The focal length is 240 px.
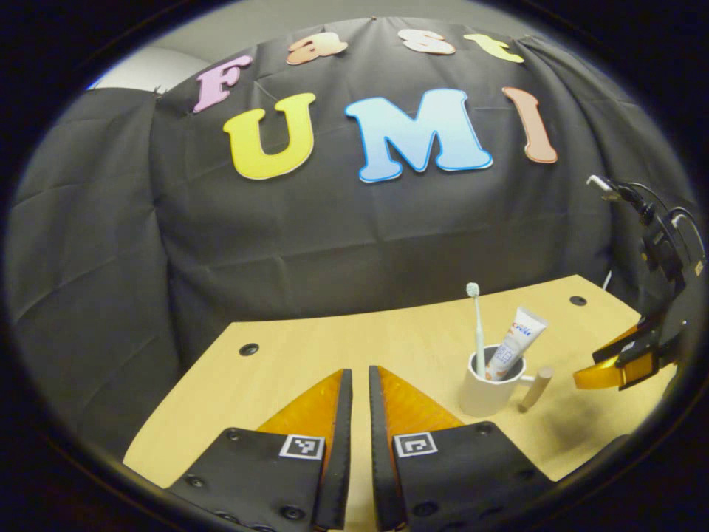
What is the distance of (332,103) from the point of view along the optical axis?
1.452 ft

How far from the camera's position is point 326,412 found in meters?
0.085

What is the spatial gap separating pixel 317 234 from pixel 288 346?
304 mm

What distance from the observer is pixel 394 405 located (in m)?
0.090

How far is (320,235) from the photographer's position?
545 millimetres

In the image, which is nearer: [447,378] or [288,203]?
[447,378]

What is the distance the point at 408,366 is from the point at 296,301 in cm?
34.8

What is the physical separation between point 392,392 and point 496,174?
547 mm

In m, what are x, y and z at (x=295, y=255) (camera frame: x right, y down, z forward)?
(-0.146, -0.030, 0.566)

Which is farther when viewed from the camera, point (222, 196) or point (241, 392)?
point (222, 196)

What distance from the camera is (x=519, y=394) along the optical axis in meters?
0.241

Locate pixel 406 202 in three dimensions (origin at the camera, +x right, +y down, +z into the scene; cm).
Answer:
(11.6, -16.1, 50.4)

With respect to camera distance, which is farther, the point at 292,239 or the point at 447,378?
the point at 292,239

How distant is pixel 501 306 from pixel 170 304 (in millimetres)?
1057

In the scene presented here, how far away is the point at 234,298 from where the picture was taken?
62.3cm

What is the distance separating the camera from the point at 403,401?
92 mm

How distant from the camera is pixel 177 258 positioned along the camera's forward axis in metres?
0.614

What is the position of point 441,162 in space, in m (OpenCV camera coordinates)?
(0.194, -0.266, 0.459)

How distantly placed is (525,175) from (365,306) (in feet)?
1.772

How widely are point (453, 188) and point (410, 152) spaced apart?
0.134 m

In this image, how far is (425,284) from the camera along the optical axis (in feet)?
1.818
